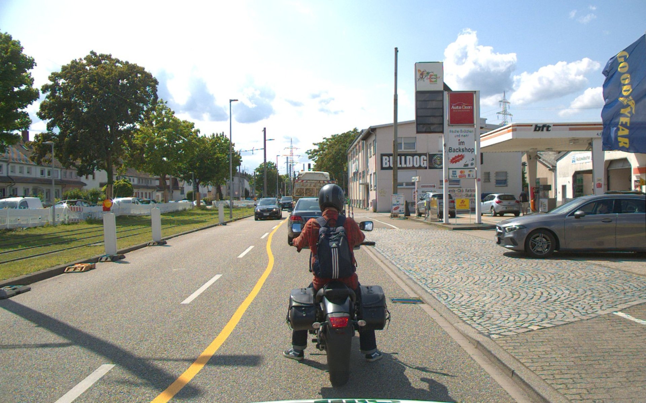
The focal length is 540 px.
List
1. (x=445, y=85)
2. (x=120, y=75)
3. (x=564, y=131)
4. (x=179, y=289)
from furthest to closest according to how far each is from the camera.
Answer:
(x=120, y=75) → (x=564, y=131) → (x=445, y=85) → (x=179, y=289)

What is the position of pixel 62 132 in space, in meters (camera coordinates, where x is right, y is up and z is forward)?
(-20.50, 4.86, 41.94)

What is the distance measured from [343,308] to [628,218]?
1014 cm

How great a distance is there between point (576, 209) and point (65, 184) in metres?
71.9

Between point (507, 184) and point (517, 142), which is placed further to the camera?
point (507, 184)

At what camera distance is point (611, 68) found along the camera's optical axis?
55.2 feet

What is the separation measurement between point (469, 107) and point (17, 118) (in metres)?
20.8

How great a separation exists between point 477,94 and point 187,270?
1826 centimetres

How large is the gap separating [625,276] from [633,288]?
1.20 meters

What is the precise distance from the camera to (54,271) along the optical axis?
11520 mm

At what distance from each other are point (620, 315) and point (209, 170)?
70.1 meters

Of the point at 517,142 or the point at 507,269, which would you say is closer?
the point at 507,269

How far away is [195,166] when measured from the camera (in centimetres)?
7281

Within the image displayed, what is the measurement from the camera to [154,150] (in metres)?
53.9

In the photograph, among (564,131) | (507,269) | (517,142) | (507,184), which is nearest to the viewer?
(507,269)

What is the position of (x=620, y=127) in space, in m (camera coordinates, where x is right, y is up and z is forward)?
(9.06, 2.10, 16.86)

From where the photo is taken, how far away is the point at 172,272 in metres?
11.3

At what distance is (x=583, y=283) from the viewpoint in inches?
344

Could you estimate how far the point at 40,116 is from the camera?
40.0 metres

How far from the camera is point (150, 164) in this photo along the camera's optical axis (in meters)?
53.6

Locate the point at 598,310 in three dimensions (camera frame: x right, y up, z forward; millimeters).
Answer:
(3463, -1367, 6960)

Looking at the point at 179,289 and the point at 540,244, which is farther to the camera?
the point at 540,244

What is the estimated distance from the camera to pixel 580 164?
45757 millimetres
